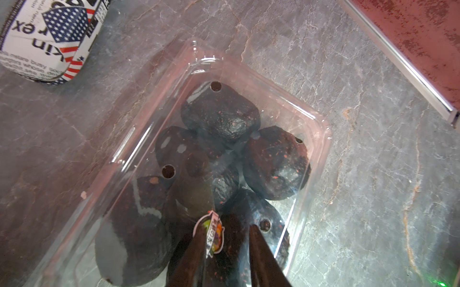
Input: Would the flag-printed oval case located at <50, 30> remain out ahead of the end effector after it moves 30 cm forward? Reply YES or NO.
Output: NO
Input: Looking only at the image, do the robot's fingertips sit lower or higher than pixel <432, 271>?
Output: higher
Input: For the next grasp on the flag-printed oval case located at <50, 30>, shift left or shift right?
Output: left
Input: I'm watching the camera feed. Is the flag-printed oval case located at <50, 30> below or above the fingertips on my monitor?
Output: above
